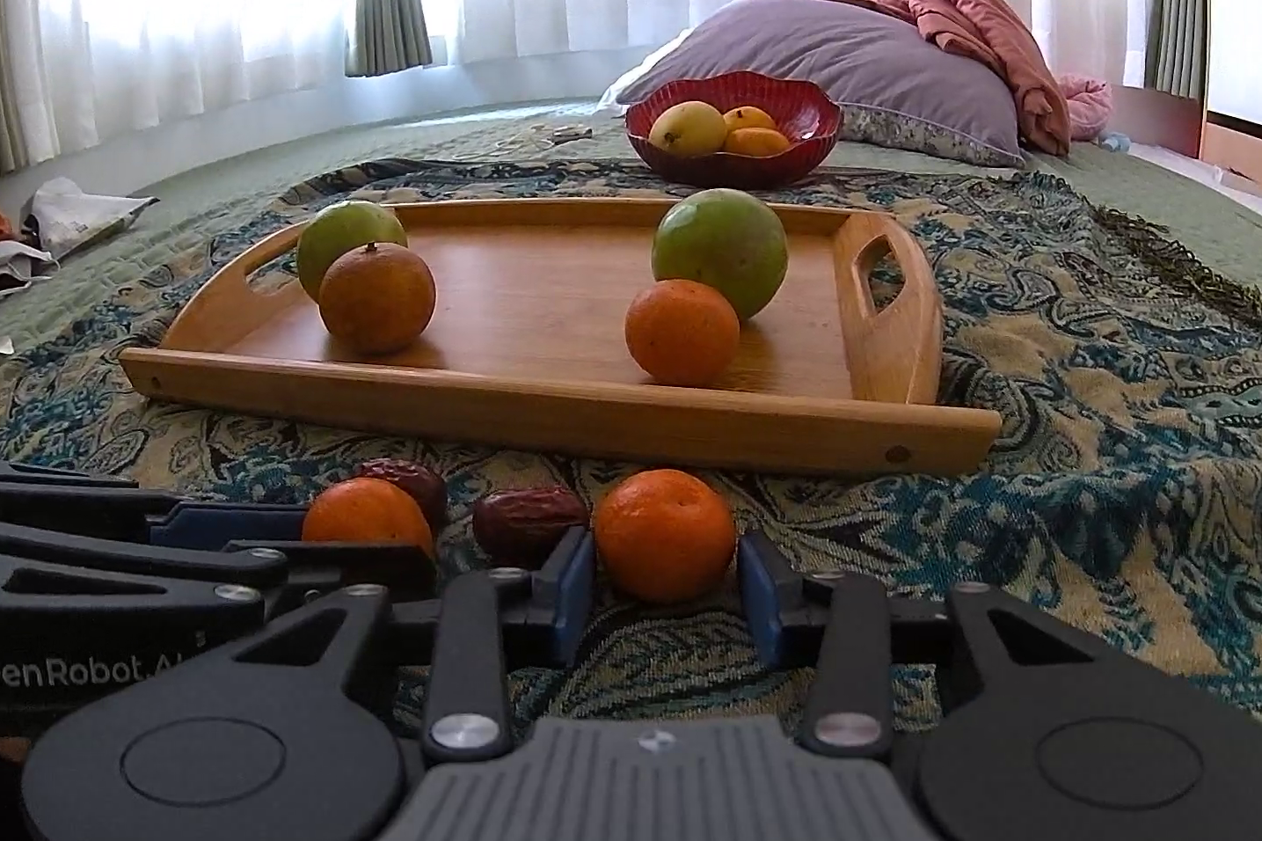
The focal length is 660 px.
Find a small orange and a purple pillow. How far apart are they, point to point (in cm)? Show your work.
Small orange: at (665, 532), depth ~ 14.8 cm
Purple pillow: at (899, 91), depth ~ 83.5 cm
Offset across the image ~ 56.8 cm
Depth offset = 83.5 - 14.8 = 68.7 cm
Total distance = sqrt(offset across the image**2 + depth offset**2) = sqrt(56.8**2 + 68.7**2) = 89.1 cm
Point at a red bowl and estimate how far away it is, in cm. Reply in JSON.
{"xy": [801, 112], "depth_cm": 63.0}
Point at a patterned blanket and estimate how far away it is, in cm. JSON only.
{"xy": [1173, 489], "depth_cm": 14.5}
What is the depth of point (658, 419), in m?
0.196
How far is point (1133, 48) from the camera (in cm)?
122.8
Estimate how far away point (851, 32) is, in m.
0.914
